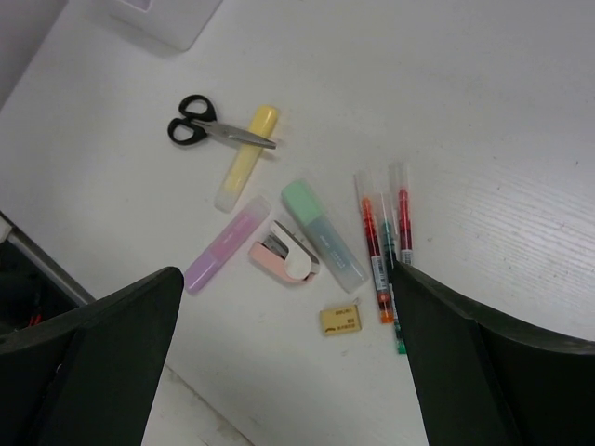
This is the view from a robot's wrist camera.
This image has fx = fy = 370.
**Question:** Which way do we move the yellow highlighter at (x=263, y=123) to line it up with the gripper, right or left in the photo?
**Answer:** Right.

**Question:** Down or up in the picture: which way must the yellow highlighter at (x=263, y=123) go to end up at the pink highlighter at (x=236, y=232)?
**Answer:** Down.

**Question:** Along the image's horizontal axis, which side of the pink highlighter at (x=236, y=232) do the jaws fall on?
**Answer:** Right.

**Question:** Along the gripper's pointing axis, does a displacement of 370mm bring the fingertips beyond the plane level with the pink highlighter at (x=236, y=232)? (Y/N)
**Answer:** Y.

